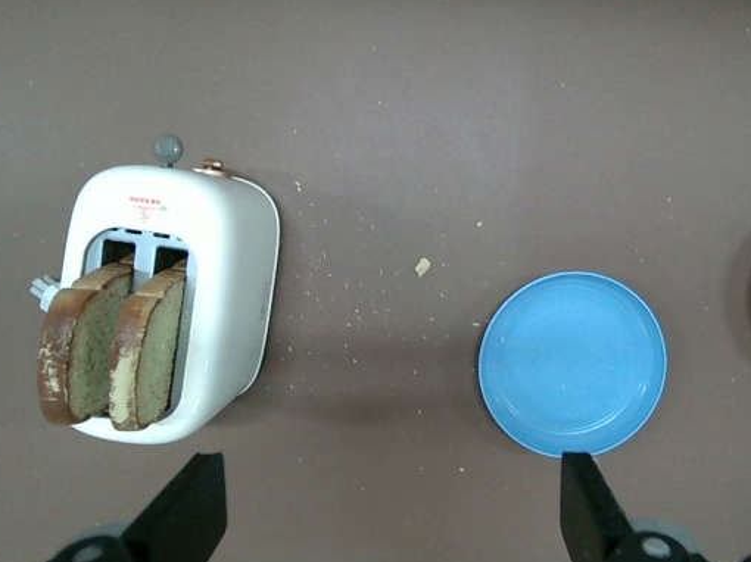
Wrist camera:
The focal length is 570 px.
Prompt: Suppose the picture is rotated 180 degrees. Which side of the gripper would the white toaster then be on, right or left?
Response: Right.

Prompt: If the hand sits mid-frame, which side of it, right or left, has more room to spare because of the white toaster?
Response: Right.

